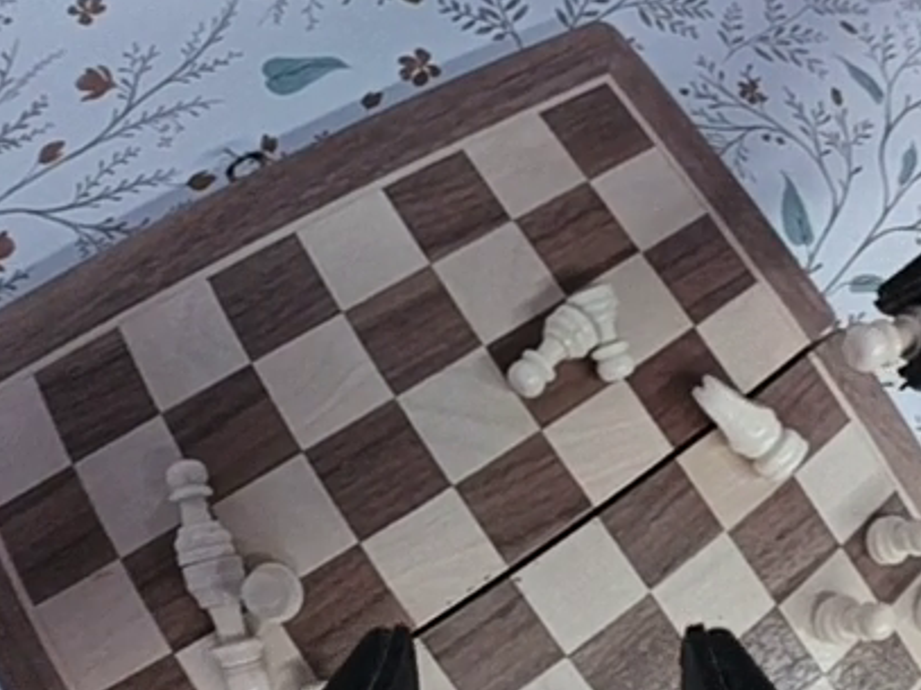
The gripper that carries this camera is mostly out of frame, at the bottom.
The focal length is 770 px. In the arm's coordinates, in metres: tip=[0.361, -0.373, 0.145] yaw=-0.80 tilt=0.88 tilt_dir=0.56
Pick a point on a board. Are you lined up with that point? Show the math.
Board: pixel (306, 333)
Where the gripper would land if lowered vertically: (453, 622)
Error right in the image ~ -0.045 m
Error up in the image ~ 0.079 m
Image right, in the arm's axes = (cos(yaw), sin(yaw)) = (cos(-0.80), sin(-0.80)) = (0.697, -0.717)
Image up, in the arm's axes = (-sin(yaw), cos(yaw)) = (0.717, 0.697)
Move = error right * image right + error up * image up = -0.045 * (0.697, -0.717) + 0.079 * (0.717, 0.697) = (0.025, 0.087) m
Target = tip + move = (0.361, -0.373) + (0.025, 0.087) = (0.386, -0.286) m
Distance to move = sqrt(0.025**2 + 0.087**2) = 0.091 m
Lined up (within 0.02 m)? 0.091 >= 0.02, so no
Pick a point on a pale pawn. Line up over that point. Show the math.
Pale pawn: pixel (894, 541)
Where the gripper would land if lowered vertically: (453, 622)
Error right in the image ~ 0.138 m
Error up in the image ~ 0.018 m
Image right, in the arm's axes = (cos(yaw), sin(yaw)) = (cos(-0.80), sin(-0.80)) = (0.697, -0.717)
Image up, in the arm's axes = (-sin(yaw), cos(yaw)) = (0.717, 0.697)
Move = error right * image right + error up * image up = 0.138 * (0.697, -0.717) + 0.018 * (0.717, 0.697) = (0.109, -0.086) m
Target = tip + move = (0.361, -0.373) + (0.109, -0.086) = (0.470, -0.459) m
Distance to move = sqrt(0.109**2 + (-0.086)**2) = 0.139 m
Lined up before the move (within 0.02 m)? 0.139 >= 0.02, so no
